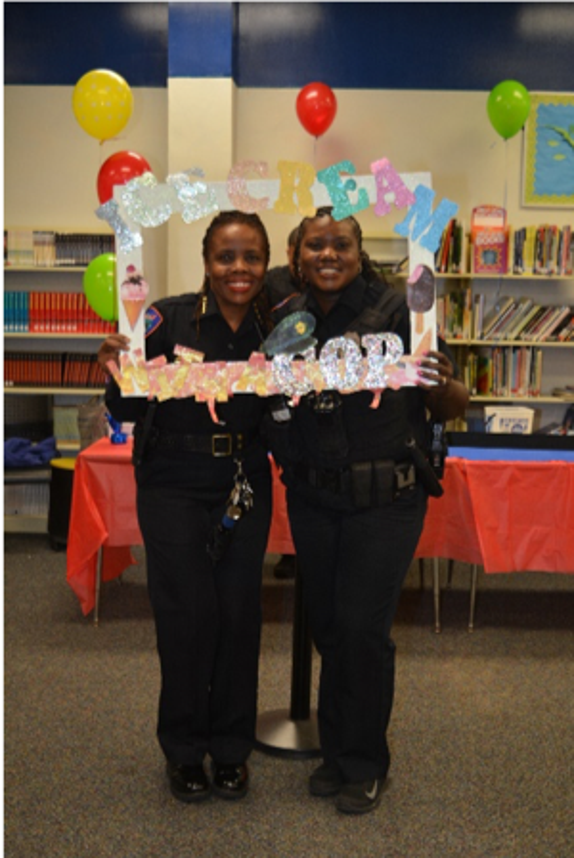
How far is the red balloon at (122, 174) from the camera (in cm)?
304.3
